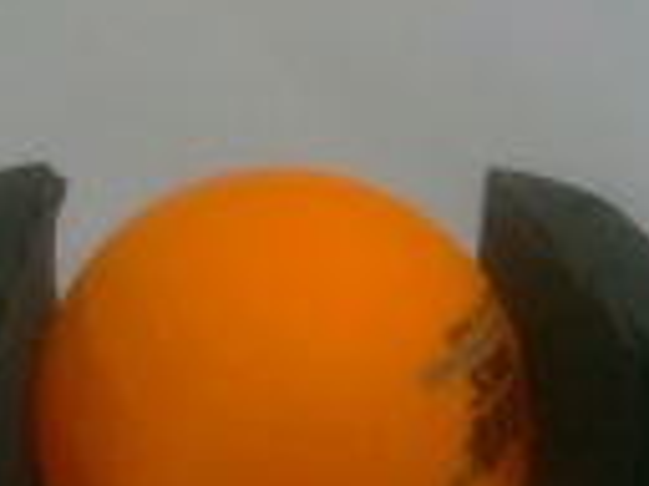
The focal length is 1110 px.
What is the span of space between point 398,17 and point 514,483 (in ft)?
0.540

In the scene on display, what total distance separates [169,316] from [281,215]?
1.2 cm

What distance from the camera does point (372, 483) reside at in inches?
3.02

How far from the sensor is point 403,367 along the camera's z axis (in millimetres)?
79

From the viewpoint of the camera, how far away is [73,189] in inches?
7.93

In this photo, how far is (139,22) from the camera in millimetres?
225

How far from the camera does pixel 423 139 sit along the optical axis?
21.9 cm

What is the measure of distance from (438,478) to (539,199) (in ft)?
0.089

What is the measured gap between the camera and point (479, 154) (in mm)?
219

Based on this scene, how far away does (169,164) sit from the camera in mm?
208

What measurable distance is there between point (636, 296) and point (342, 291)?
0.020 m

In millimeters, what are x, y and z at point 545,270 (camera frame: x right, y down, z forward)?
(16, 2, 87)

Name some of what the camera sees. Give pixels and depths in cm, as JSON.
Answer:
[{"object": "orange ball", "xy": [281, 407], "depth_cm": 7.6}]

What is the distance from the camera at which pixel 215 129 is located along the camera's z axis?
214 millimetres

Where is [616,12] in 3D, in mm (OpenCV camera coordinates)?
(61, -50, 245)
